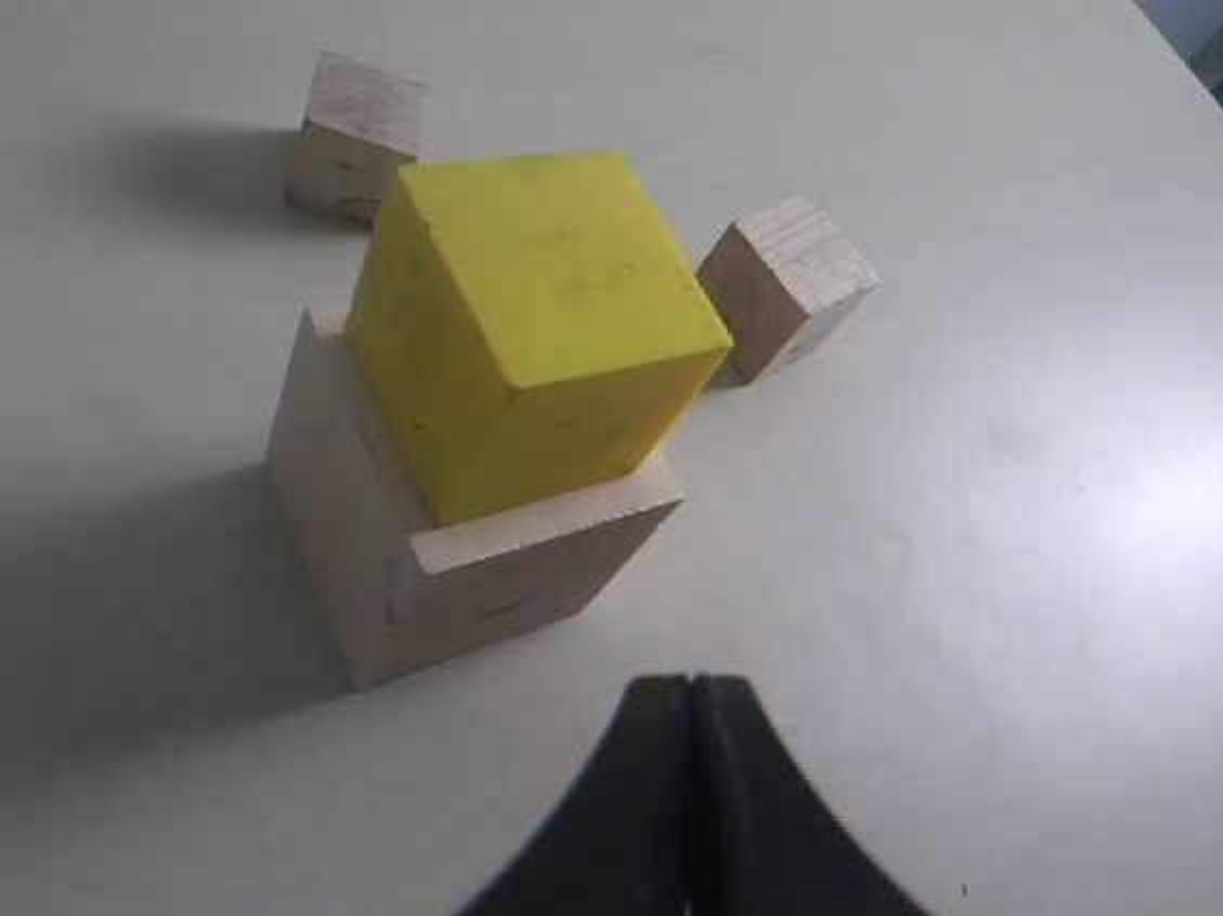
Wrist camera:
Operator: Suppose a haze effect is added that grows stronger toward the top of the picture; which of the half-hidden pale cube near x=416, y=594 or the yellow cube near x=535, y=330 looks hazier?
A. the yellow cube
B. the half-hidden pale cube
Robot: A. the yellow cube
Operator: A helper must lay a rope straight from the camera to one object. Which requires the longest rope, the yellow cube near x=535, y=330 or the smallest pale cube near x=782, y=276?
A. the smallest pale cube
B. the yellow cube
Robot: A. the smallest pale cube
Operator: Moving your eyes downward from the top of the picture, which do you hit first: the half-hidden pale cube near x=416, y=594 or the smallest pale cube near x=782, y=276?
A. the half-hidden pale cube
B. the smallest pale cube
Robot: B. the smallest pale cube
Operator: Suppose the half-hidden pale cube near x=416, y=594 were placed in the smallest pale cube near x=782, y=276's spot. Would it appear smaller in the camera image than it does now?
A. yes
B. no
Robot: A. yes
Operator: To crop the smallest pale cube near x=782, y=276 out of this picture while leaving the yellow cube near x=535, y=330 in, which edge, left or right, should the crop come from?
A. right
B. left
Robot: A. right
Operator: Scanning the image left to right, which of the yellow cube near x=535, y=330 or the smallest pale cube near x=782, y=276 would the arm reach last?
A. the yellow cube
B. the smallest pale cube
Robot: B. the smallest pale cube
